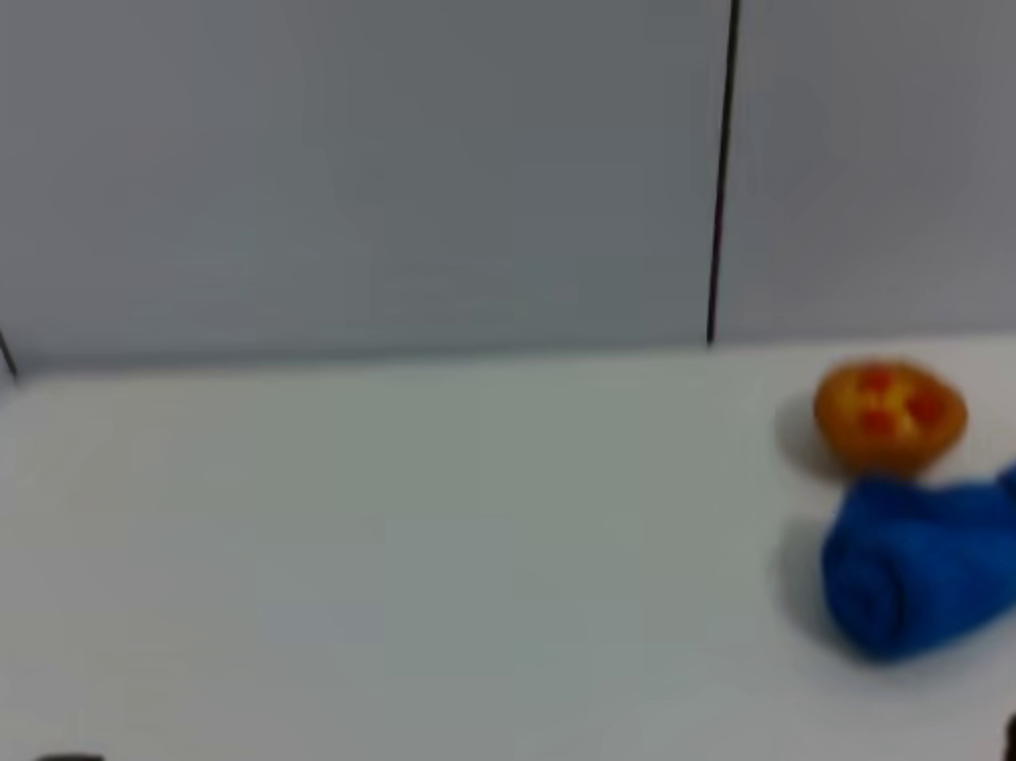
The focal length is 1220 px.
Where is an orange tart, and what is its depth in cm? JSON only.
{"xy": [888, 412], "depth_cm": 57.2}
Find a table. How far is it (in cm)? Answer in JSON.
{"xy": [372, 605], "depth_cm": 55.0}
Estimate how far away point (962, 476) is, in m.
0.614
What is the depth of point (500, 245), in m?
0.646
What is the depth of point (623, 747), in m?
0.489
